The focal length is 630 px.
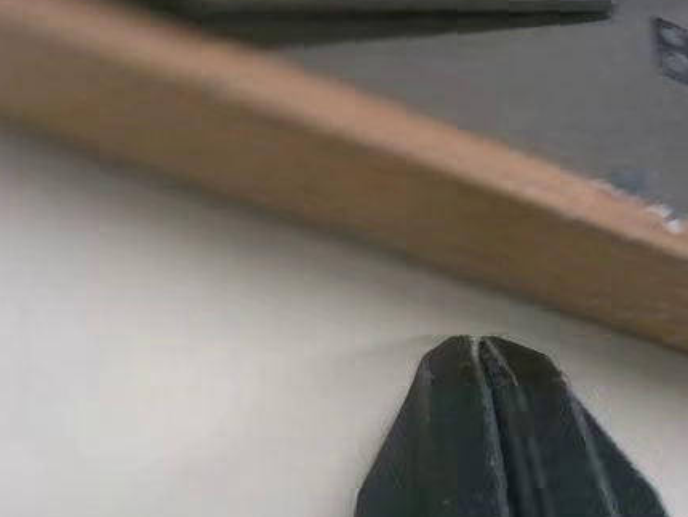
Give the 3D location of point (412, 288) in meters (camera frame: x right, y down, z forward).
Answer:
(0.011, 0.005, 0.104)

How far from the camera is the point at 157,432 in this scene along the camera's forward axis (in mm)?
83

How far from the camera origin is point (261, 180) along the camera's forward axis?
0.310 feet

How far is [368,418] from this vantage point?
9.0cm

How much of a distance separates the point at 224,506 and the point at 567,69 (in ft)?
0.309

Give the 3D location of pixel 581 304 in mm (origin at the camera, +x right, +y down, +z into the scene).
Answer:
(39, 8, 100)

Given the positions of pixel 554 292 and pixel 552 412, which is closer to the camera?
pixel 552 412

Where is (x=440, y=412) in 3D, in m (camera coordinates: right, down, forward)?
(0.011, 0.017, 0.070)

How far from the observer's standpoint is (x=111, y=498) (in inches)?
3.09

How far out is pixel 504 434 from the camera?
66mm

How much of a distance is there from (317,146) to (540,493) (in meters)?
0.053

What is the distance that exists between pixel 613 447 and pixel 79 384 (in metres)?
0.068

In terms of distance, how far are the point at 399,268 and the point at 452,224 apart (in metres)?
0.016

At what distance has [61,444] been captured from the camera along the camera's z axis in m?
0.081

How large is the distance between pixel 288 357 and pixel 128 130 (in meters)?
0.039

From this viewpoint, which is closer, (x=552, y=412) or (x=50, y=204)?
(x=552, y=412)

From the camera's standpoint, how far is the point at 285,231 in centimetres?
10.4

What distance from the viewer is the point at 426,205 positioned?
3.57 inches

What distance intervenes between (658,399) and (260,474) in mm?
69

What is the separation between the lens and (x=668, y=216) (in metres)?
0.091

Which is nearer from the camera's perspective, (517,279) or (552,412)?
(552,412)
